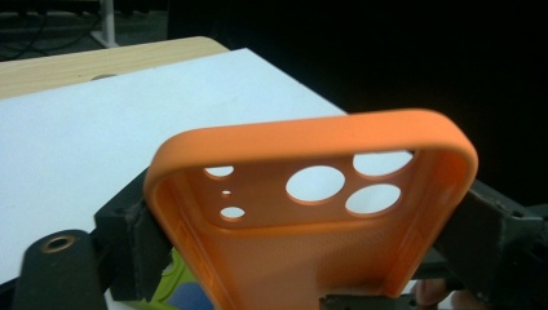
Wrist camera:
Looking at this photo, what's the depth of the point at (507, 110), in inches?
The z-distance from the camera to the point at (507, 110) is 22 inches.
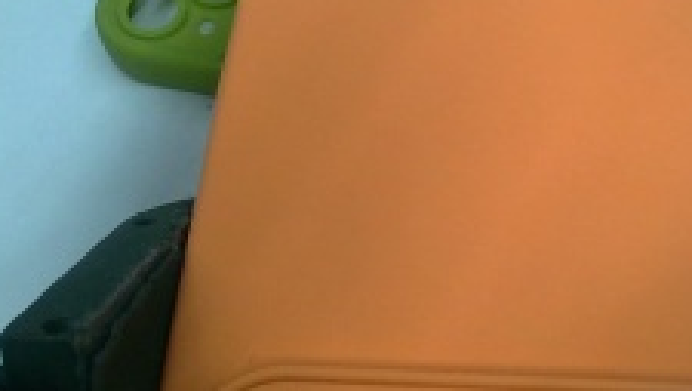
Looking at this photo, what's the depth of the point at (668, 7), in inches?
The z-distance from the camera to the point at (668, 7) is 3 inches.
